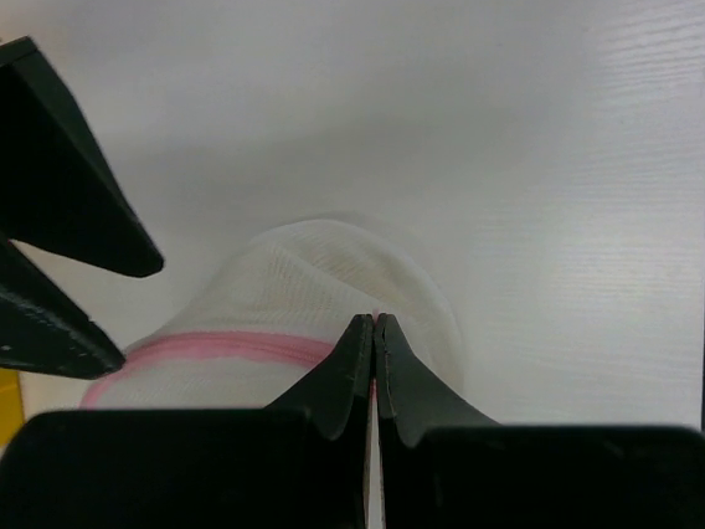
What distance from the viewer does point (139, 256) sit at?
187 millimetres

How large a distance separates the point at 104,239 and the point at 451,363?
197 mm

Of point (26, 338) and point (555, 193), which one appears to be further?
point (555, 193)

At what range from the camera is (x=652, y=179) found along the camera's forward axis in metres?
0.248

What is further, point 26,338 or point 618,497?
point 26,338

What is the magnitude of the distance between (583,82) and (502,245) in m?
0.097

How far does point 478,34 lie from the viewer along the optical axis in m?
0.270

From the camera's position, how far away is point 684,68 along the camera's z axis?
0.238 m

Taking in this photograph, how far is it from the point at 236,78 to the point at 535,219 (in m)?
0.212

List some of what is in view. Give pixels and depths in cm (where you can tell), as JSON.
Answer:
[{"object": "table", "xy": [551, 116], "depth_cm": 26.1}, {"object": "laundry bag", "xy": [297, 283]}]

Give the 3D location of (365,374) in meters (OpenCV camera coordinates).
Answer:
(0.003, 0.022, 0.098)

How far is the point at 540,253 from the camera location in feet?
0.885

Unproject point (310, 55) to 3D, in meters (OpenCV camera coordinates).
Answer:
(-0.026, -0.131, 0.304)

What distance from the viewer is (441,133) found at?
0.282 meters

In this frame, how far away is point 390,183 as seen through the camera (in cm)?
29.5

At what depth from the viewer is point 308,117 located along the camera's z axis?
309mm

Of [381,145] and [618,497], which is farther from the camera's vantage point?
[381,145]

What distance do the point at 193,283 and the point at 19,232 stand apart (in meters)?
0.173
